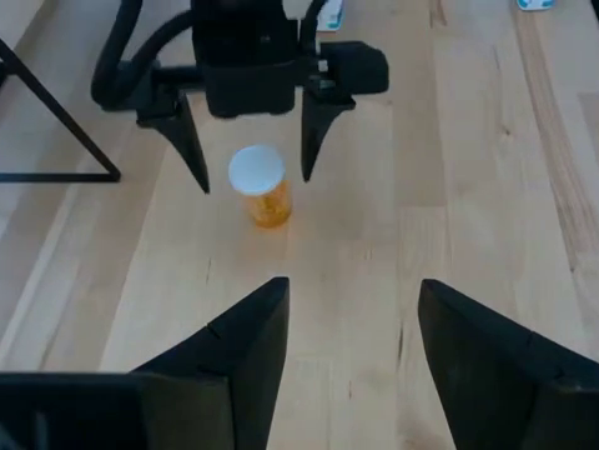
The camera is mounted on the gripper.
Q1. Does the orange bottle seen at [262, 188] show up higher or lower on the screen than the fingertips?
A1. higher

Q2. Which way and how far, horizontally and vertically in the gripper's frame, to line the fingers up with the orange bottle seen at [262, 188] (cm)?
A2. 5.5 cm to the left; 2.2 cm down

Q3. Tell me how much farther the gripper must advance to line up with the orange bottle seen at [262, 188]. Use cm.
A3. ~20.8 cm

